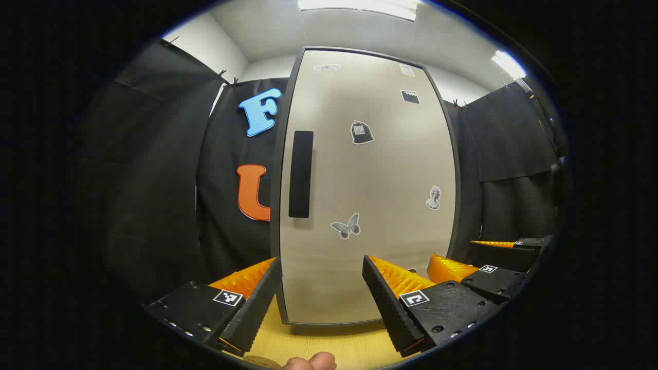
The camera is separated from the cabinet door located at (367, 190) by 26.2 cm.
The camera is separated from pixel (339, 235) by 25.6 cm.
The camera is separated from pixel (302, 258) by 25.2 cm.
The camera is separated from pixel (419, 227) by 26.2 cm.
